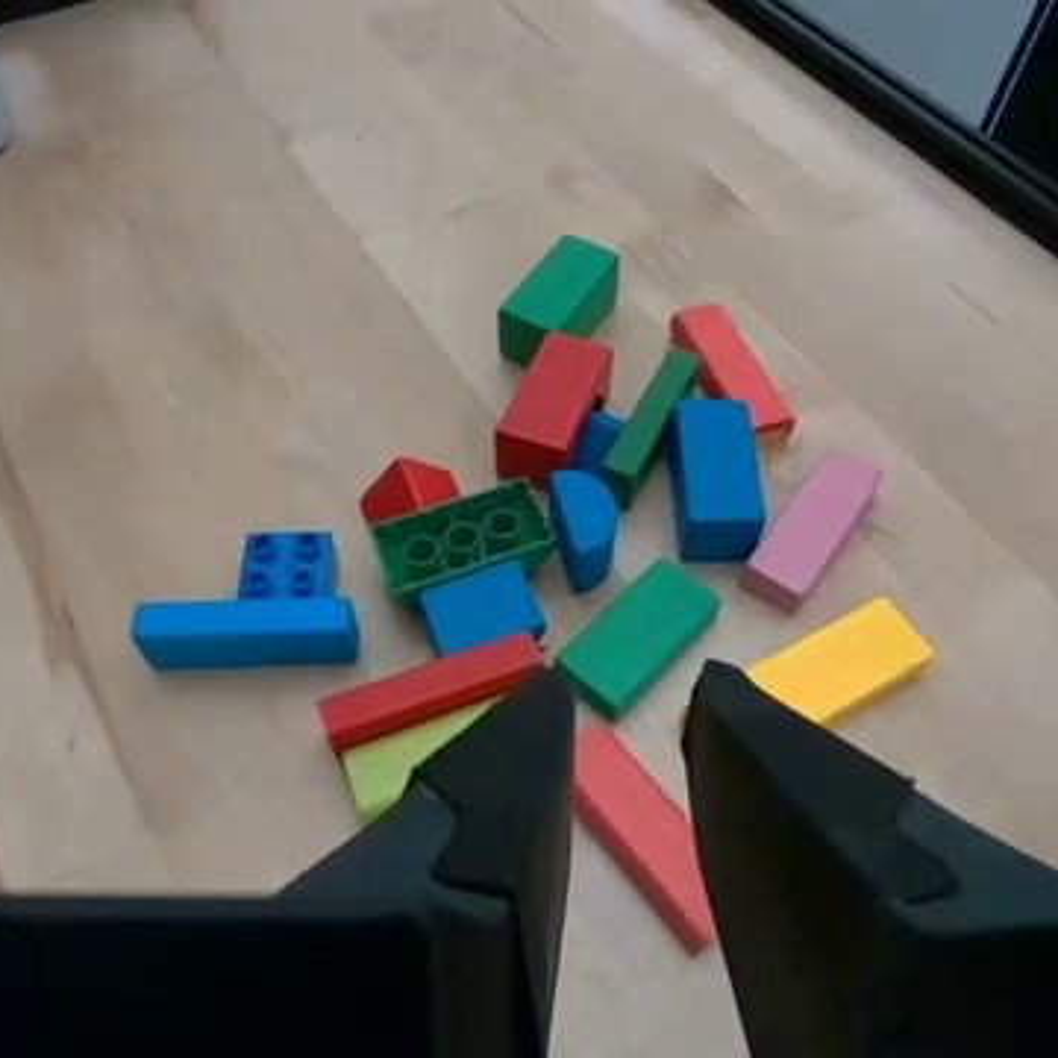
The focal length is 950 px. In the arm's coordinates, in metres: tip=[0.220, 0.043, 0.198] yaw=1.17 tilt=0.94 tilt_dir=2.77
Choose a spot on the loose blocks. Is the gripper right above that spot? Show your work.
Loose blocks: at (574, 512)
Spot straight below the gripper: (617, 981)
Gap right in the picture ≈ -0.010 m
Gap up in the picture ≈ 0.155 m
Picture right, in the arm's axes = (cos(yaw), sin(yaw)) = (cos(1.17), sin(1.17)) = (0.390, 0.921)
Picture up, in the arm's axes = (-sin(yaw), cos(yaw)) = (-0.921, 0.390)
Move = gap right × picture right + gap up × picture up = -0.010 × (0.390, 0.921) + 0.155 × (-0.921, 0.390) = (-0.147, 0.051) m
Target = tip + move = (0.220, 0.043) + (-0.147, 0.051) = (0.073, 0.094) m
Distance to move = √((-0.147)² + 0.051²) = 0.156 m
Lined up (within 0.02 m)? 0.156 ≥ 0.02, so no
